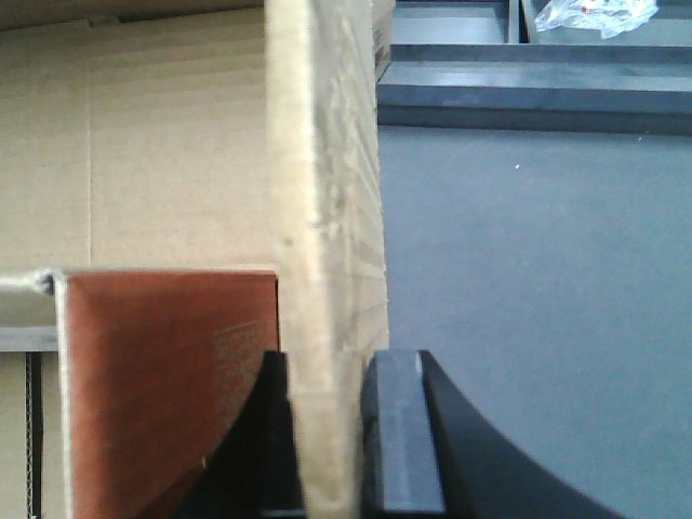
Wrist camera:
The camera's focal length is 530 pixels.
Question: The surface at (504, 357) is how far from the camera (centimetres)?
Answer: About 58.5 cm.

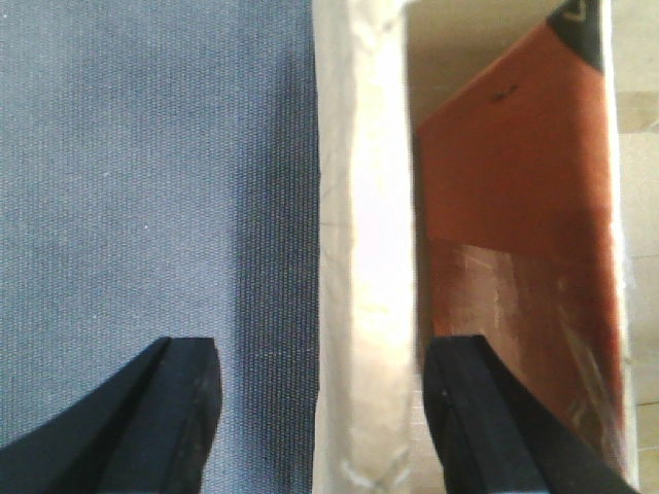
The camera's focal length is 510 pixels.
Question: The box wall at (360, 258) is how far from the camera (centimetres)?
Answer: About 7.9 cm.

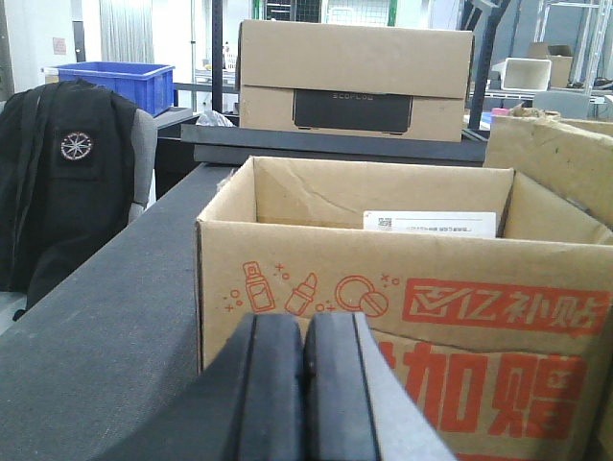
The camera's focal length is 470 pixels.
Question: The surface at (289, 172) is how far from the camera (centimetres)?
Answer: About 37.7 cm.

